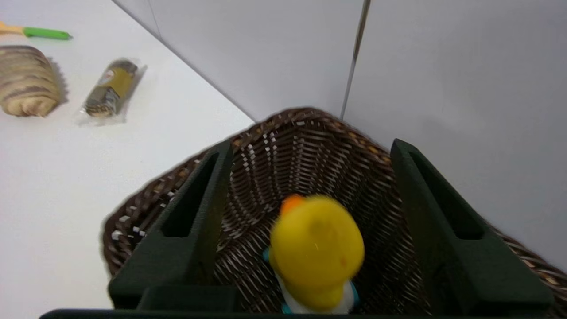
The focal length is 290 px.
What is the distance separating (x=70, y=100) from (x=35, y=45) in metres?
0.183

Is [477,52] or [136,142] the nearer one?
[477,52]

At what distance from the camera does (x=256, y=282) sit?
0.260 meters

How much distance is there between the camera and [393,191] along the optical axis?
0.226 m

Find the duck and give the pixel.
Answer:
(317, 250)

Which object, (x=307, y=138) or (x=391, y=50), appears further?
(x=307, y=138)

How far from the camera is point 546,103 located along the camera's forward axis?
158 mm

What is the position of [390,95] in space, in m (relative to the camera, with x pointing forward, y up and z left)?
(0.229, 0.054, -0.083)

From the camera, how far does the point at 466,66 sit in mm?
177

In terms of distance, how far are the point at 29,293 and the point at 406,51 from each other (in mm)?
373

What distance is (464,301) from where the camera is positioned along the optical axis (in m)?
0.073

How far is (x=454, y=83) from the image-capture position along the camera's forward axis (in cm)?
18.8

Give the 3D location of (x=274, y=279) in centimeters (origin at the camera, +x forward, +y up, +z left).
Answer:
(26.3, -10.6, 1.0)

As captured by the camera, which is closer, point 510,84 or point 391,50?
point 510,84

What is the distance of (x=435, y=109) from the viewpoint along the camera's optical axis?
0.208 metres

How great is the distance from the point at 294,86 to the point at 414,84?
0.135 meters

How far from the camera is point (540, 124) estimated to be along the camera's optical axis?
0.165 m

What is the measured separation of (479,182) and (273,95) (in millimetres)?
229
